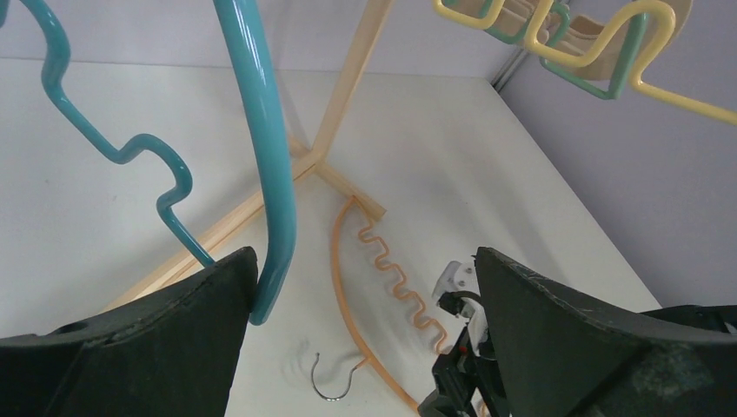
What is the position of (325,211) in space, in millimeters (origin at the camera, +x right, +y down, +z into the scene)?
(-67, 2, 559)

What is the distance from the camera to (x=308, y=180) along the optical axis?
583 mm

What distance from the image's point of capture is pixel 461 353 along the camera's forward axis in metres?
0.339

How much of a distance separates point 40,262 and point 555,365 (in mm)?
495

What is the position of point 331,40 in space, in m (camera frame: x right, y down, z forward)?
(-0.073, -0.320, 0.701)

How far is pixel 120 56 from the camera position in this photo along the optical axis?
22.28 inches

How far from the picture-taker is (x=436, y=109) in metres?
0.827

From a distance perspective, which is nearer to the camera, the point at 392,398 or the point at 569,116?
the point at 392,398

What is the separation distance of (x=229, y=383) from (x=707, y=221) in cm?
89.1

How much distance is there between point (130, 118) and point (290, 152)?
22.7 cm

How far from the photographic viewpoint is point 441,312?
53.7 centimetres

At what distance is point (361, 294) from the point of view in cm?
50.7

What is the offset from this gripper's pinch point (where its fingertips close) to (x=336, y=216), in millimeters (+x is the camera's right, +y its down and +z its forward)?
(-49, -8, 413)

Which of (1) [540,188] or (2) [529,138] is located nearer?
(1) [540,188]

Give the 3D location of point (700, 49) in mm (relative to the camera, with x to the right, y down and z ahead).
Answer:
(597, -289, 669)

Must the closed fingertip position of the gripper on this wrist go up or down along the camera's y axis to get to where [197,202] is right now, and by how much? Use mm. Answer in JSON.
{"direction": "up", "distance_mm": 27}

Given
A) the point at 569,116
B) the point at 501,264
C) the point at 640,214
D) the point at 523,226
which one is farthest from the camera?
the point at 569,116

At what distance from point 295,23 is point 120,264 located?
0.472m

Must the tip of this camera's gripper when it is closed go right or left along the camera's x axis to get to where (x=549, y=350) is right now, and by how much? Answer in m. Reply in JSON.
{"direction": "right", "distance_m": 0.045}

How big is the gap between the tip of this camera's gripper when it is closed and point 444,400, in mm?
287

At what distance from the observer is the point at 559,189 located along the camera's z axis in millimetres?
825

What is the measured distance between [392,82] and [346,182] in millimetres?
337

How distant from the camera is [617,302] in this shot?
2.260ft

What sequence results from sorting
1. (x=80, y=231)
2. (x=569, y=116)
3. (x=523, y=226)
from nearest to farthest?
(x=80, y=231)
(x=523, y=226)
(x=569, y=116)

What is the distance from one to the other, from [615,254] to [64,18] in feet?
3.357

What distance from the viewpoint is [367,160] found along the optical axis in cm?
65.4
